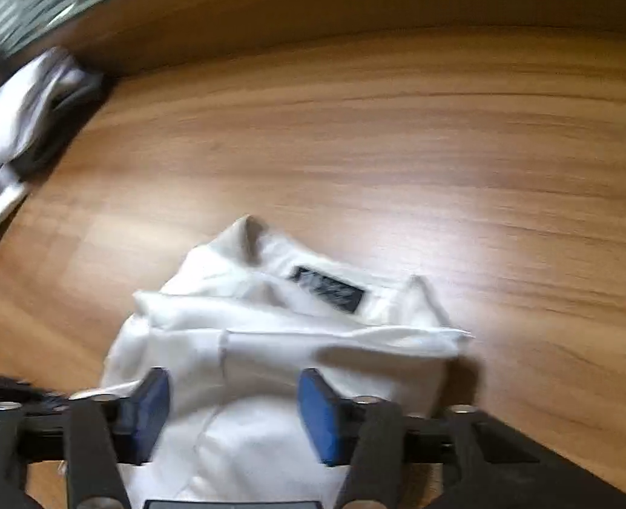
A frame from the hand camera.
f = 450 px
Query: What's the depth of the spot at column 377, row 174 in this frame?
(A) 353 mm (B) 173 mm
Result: A
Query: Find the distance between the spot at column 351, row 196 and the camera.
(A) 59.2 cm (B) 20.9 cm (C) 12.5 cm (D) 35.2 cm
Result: D
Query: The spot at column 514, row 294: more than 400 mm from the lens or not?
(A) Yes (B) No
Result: B
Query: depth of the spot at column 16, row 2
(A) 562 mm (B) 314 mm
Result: A
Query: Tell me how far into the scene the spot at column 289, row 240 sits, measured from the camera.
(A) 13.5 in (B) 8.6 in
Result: A
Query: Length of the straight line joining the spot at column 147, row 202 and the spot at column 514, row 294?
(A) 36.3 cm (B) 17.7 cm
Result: A
